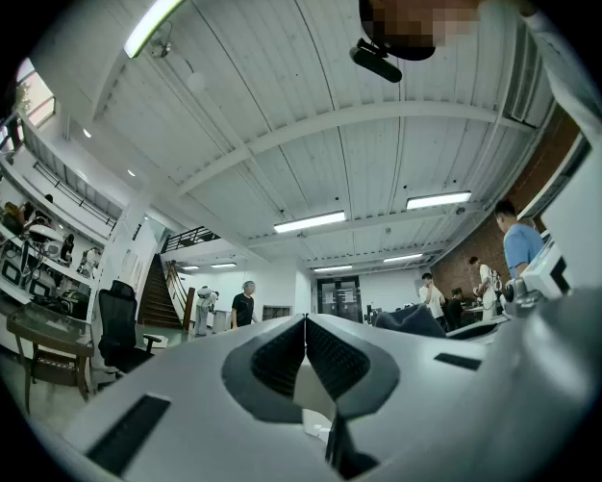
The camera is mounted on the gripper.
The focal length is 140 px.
* **the spot at (328, 180) compared to the spot at (377, 248), nearer:** The spot at (328, 180).
* **the spot at (232, 291) distance from lens:** 4.56 metres.
* **range to the spot at (279, 277):** 4.27 metres.
